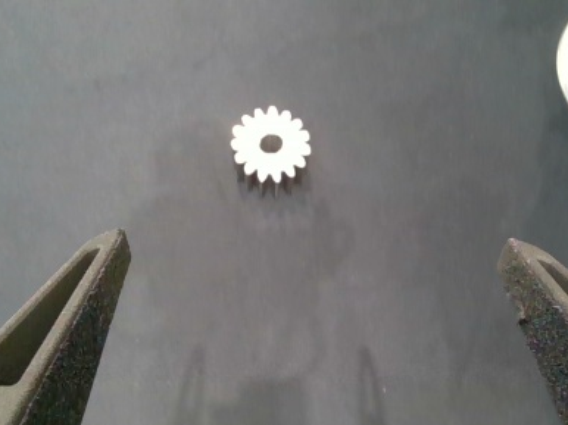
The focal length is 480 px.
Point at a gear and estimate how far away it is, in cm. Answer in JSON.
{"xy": [270, 146], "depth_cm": 31.5}
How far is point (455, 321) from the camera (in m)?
0.32
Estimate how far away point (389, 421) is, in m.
0.30
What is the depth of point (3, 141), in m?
0.33
